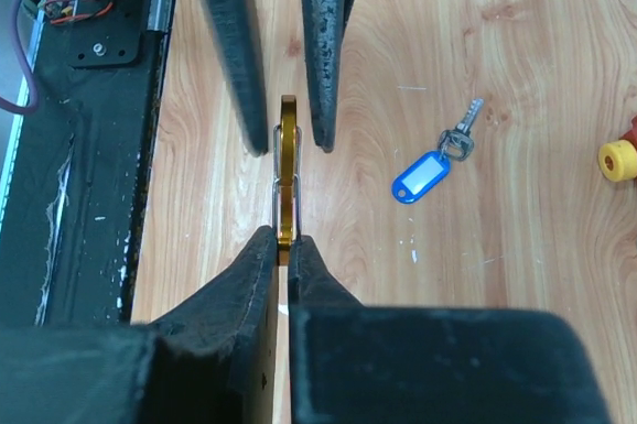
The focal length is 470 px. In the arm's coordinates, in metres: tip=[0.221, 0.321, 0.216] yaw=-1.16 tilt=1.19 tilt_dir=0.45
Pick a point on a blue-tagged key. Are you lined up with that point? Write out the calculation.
Blue-tagged key: pixel (428, 171)
Going straight down, the gripper lands at: (333, 294)
Offset right in the image ≈ 0.073 m
Offset up in the image ≈ 0.087 m
Image right, in the arm's axes = (cos(yaw), sin(yaw)) = (cos(-1.16), sin(-1.16)) = (0.399, -0.917)
Image up, in the arm's axes = (-sin(yaw), cos(yaw)) = (0.917, 0.399)
Move = offset right · image right + offset up · image up = 0.073 · (0.399, -0.917) + 0.087 · (0.917, 0.399) = (0.109, -0.032) m
Target = tip + move = (0.221, 0.321) + (0.109, -0.032) = (0.330, 0.289) m
Length of the move = √(0.109² + (-0.032)²) = 0.114 m
Lined up (within 0.02 m)? 0.114 ≥ 0.02, so no
